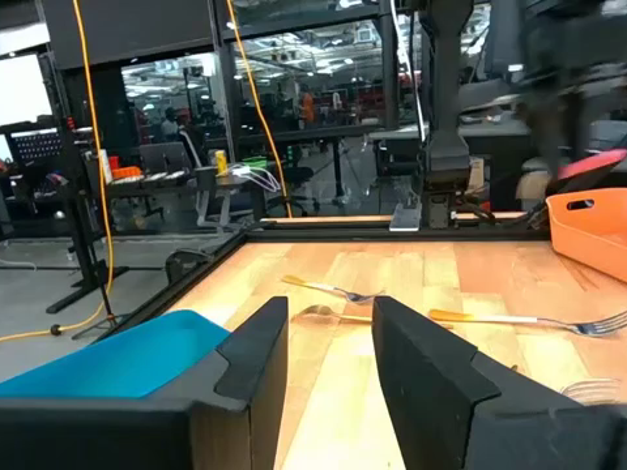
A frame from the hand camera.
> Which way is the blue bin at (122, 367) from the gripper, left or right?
Left
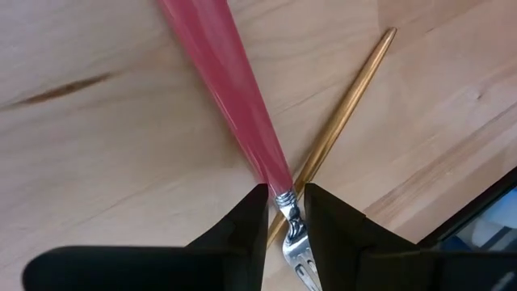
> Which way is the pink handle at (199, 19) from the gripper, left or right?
Left
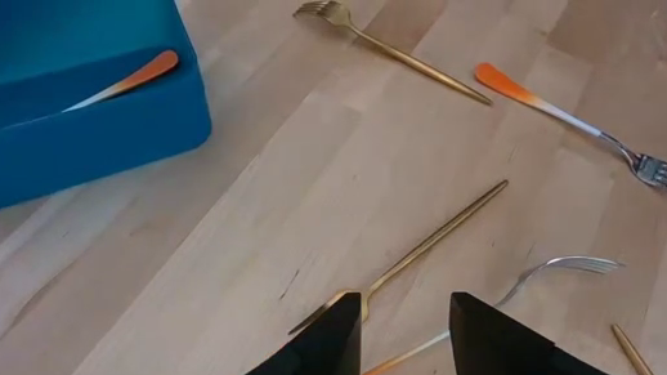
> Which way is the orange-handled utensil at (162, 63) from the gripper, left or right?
Left
